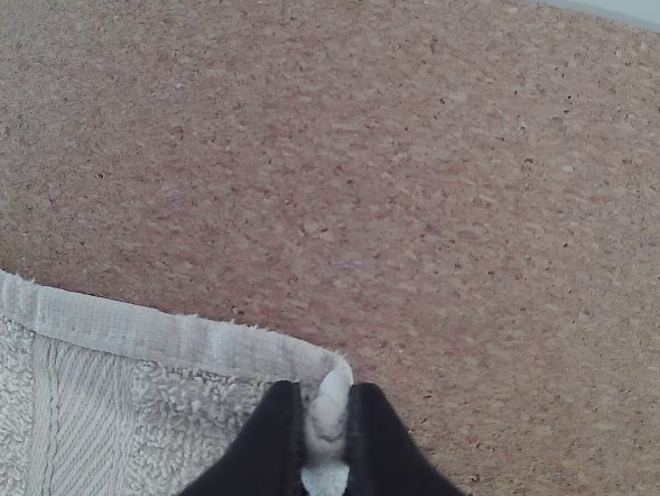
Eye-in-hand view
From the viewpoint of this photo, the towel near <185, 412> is 4.3 inches away.
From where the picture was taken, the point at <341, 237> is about 4.3 inches away.
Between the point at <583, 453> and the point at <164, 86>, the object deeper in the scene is the point at <164, 86>.
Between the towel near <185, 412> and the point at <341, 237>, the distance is 1.7 inches.
